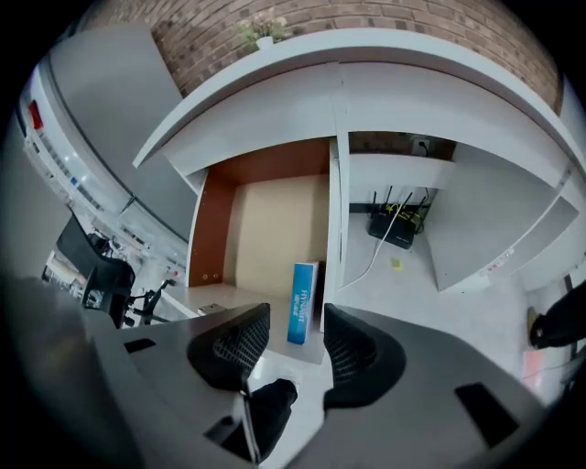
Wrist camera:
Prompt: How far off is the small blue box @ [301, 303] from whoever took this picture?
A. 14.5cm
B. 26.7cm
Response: A

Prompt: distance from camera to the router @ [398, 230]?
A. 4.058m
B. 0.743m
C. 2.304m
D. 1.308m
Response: B

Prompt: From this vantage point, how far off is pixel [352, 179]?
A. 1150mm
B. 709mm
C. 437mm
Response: B

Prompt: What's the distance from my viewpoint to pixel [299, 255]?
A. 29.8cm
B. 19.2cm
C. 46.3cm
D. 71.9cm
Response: A

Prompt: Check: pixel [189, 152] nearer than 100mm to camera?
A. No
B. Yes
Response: A

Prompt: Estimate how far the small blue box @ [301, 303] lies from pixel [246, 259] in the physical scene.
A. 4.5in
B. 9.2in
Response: B

